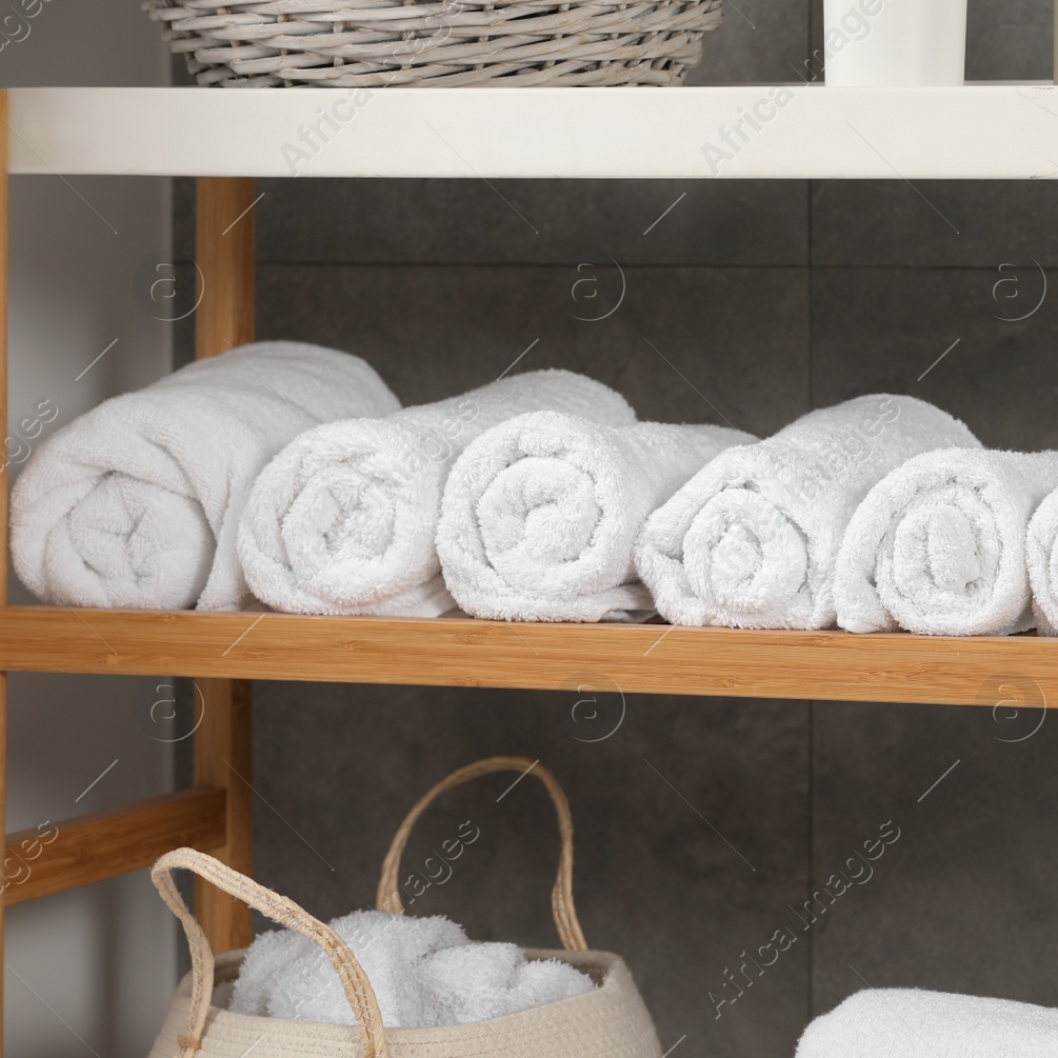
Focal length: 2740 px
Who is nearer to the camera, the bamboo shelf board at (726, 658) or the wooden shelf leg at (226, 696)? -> The bamboo shelf board.
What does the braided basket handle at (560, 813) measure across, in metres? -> Approximately 0.10 metres.
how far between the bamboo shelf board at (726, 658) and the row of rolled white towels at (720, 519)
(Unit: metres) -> Approximately 0.07 metres.
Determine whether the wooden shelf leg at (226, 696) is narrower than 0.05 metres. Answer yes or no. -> Yes.
